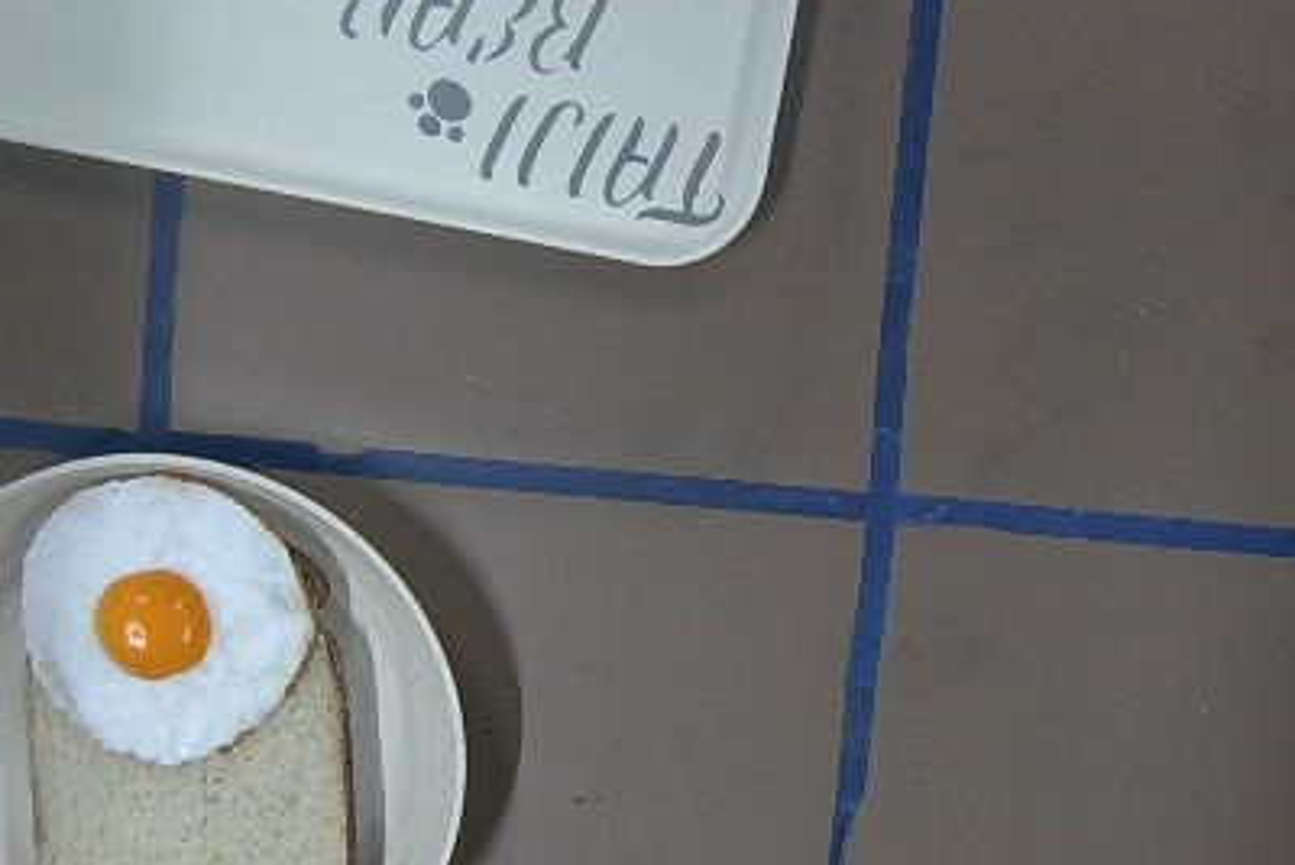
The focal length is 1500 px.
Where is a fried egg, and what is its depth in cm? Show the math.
Position in the image: (169, 626)
Edge pixels: (55, 511), (261, 717)
Span in pixels = sqrt((261 - 55)^2 + (717 - 511)^2) = 291 px
Physical span ≈ 9.3 cm
Distance = focal length * physical span / span in pixels = 1500 * 9.3 / 291 = 47.9 cm
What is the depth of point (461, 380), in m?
0.505
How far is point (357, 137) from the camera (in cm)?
49.5
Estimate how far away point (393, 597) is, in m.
0.497
